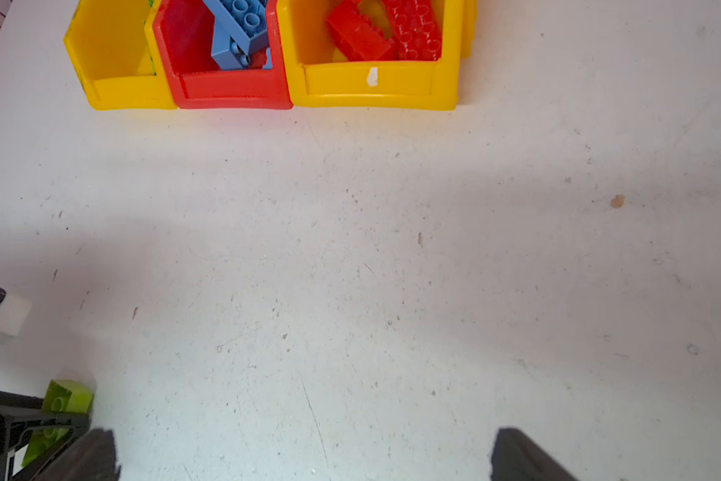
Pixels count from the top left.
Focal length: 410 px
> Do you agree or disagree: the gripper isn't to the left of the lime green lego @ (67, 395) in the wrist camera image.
agree
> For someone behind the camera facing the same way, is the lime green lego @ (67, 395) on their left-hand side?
yes
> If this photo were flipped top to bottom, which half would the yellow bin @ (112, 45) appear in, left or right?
left
